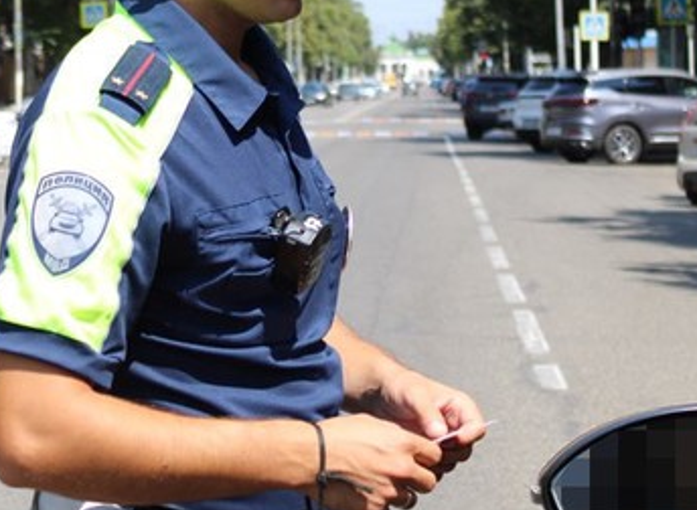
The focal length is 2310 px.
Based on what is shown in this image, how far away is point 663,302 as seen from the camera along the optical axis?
54.3 ft

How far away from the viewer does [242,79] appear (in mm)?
2632

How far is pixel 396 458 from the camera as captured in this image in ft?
8.28

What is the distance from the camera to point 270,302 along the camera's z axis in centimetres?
261

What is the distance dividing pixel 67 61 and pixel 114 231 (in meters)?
0.25

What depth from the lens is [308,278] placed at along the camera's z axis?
260 centimetres

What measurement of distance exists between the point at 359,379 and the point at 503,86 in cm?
5542

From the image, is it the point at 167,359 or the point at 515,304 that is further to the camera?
the point at 515,304

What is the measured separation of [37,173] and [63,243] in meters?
0.10

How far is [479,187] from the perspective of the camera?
3365cm

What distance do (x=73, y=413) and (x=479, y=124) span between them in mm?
55874

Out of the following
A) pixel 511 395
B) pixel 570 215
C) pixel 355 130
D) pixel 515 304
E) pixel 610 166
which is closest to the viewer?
pixel 511 395

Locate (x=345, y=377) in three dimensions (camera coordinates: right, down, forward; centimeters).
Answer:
(0, 16, 296)

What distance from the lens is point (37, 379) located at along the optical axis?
2.40 metres

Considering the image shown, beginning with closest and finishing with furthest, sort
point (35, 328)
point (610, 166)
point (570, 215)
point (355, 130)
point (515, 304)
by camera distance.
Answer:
point (35, 328) < point (515, 304) < point (570, 215) < point (610, 166) < point (355, 130)

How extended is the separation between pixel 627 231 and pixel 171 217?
71.9 feet

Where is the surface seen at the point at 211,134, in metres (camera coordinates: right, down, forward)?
(-0.15, -0.13, 2.57)

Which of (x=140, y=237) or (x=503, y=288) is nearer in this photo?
(x=140, y=237)

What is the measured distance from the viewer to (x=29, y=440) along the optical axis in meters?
2.40

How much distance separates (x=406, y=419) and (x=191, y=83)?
1.77 feet

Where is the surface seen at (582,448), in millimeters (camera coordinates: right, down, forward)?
(267, 221, 2633)

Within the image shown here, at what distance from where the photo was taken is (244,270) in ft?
8.40

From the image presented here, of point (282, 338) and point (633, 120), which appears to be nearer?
point (282, 338)
